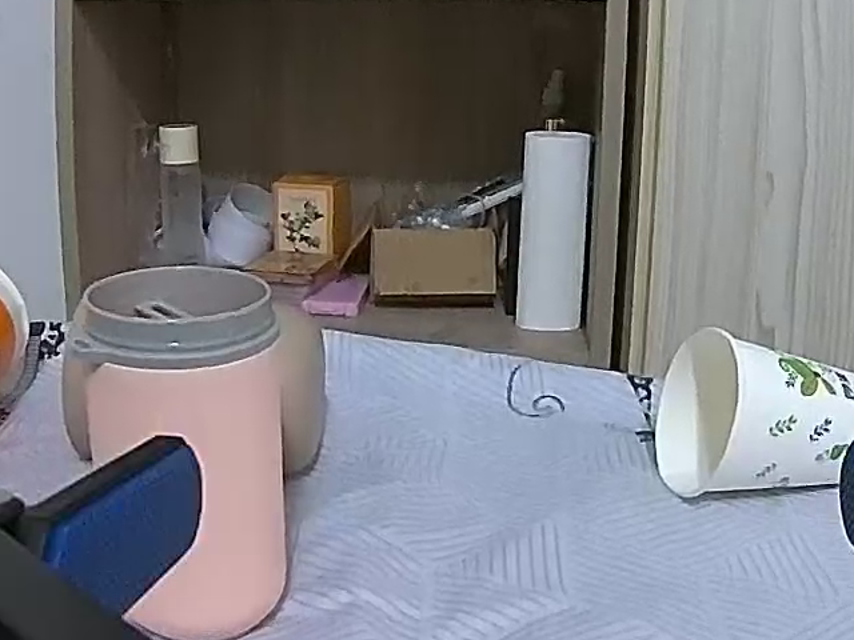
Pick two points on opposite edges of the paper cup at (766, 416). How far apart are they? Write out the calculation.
True size ≈ 5.9 cm
Opposite edges: (743, 490), (786, 355)
Apparent size = √((786 - 743)² + (490 - 355)²) = 142 px
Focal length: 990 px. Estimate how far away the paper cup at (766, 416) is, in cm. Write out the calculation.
Distance from the camera = focal length · true size / apparent size = 990 · 5.9 / 142 = 41.1 cm
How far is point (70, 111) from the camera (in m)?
0.811
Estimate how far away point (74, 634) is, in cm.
6.4
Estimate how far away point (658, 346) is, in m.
0.776
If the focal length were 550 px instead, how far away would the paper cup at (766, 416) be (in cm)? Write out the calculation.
Distance from the camera = focal length · true size / apparent size = 550 · 5.9 / 142 = 22.9 cm
